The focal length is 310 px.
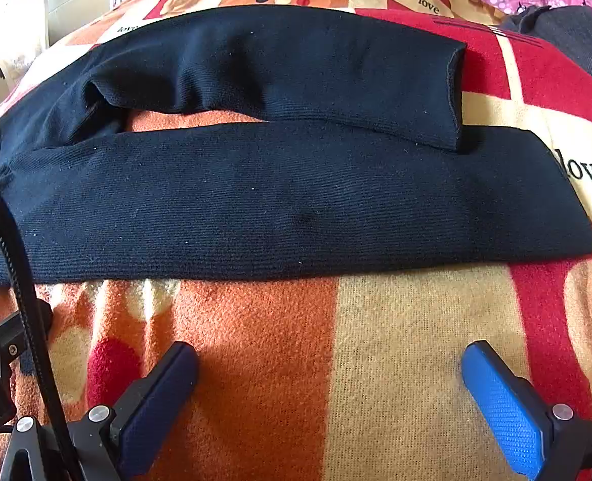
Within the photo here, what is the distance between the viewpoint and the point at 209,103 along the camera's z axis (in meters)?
0.208

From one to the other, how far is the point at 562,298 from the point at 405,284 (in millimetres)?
83

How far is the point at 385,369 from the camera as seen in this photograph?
103mm

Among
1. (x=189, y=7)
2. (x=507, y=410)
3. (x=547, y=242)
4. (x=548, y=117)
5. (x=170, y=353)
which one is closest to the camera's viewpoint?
(x=507, y=410)

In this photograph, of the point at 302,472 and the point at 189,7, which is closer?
the point at 302,472

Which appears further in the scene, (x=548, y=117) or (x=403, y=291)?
(x=548, y=117)

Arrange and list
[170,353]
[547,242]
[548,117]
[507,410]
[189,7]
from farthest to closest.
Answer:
1. [189,7]
2. [548,117]
3. [547,242]
4. [170,353]
5. [507,410]

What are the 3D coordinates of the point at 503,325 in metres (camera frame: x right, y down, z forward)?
(0.086, 0.035, 0.105)

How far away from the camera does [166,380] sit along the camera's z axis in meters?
0.083

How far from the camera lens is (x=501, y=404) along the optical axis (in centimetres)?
6.6

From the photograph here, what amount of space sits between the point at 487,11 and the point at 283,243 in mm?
911

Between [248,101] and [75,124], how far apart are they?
16.2 centimetres

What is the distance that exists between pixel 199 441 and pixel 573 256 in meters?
0.193

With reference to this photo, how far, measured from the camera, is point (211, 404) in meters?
0.099

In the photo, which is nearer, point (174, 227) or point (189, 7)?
point (174, 227)

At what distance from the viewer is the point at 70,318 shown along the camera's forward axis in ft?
0.406

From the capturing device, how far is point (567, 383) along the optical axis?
0.082 metres

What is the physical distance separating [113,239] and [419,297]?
15.2cm

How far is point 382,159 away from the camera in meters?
0.163

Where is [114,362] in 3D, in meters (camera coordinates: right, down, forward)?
(-0.075, 0.047, 0.103)

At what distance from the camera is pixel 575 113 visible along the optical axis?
6.62 inches

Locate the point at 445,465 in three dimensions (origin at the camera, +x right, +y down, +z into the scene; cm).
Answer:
(4.9, 7.6, 7.6)

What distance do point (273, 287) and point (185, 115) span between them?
0.167 metres
